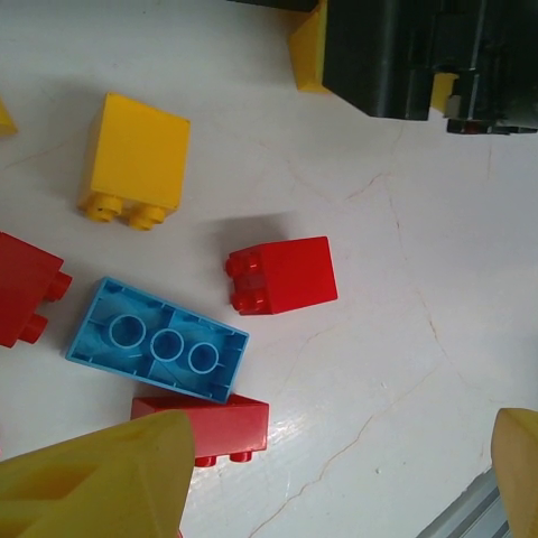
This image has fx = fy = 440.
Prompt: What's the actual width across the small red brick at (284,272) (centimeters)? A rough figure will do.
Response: Probably around 3cm.

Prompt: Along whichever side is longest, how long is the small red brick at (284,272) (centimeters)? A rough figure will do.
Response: It comes to about 5cm.

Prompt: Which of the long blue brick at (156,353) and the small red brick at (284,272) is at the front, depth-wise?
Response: Should be the long blue brick.

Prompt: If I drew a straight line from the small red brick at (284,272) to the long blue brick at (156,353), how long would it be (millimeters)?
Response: Straight line: 63mm.

